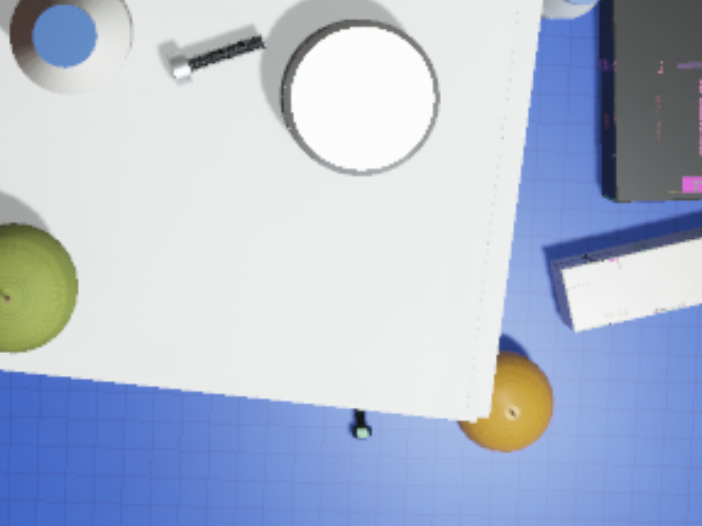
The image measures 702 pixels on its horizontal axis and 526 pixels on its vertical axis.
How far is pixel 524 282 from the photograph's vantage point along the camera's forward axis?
4.073 feet

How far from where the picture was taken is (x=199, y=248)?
0.946 meters

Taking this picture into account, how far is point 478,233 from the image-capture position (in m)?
0.962

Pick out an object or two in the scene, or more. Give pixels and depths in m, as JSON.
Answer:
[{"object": "box", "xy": [683, 270], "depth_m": 1.213}, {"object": "bolt", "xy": [218, 55], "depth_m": 0.916}]

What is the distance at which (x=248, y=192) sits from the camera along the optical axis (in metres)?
0.944

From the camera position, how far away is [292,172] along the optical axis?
94.5 centimetres

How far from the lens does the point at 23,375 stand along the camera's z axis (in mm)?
1212
